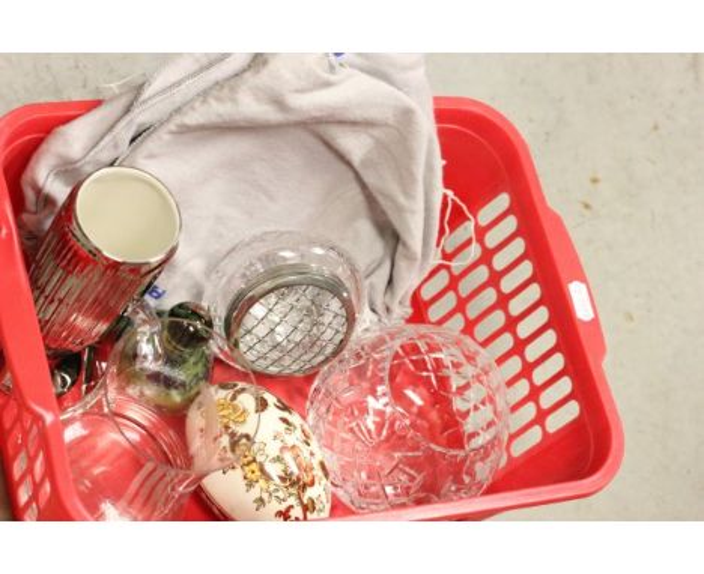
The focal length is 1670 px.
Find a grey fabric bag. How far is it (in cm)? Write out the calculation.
Pixel: (271, 160)
Edge pixels: (42, 145), (440, 175)
Apparent size = sqrt((440 - 42)**2 + (175 - 145)**2) = 399 px
Actual size ~ 28.4 cm
Distance from the camera = focal length * actual size / apparent size = 1670 * 28.4 / 399 = 118.9 cm
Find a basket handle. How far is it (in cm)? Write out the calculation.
Pixel: (575, 286)
Edge pixels: (546, 205), (600, 364)
Apparent size = sqrt((600 - 546)**2 + (364 - 205)**2) = 168 px
Actual size ~ 12.5 cm
Distance from the camera = focal length * actual size / apparent size = 1670 * 12.5 / 168 = 124.3 cm
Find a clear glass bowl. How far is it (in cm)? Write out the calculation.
Pixel: (409, 418)
Edge pixels: (316, 438), (504, 397)
Apparent size = sqrt((504 - 316)**2 + (438 - 397)**2) = 192 px
Actual size ~ 14.6 cm
Distance from the camera = focal length * actual size / apparent size = 1670 * 14.6 / 192 = 127.0 cm
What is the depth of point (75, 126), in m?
1.132
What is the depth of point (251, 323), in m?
1.231
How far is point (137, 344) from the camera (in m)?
1.173
